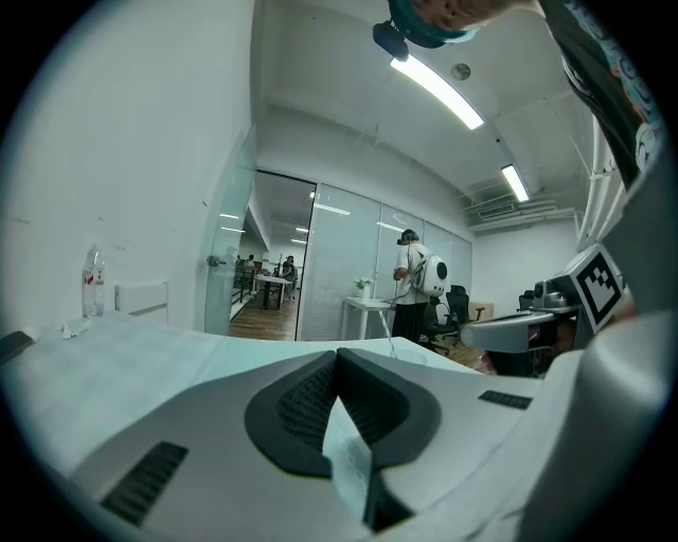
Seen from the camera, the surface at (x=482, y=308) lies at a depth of 8 ft.
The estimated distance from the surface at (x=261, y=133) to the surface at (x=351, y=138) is 5 ft.
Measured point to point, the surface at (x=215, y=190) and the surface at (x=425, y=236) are 11 ft apart.
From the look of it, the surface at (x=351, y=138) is 8 ft from the camera.
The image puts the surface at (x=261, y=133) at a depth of 6 ft.
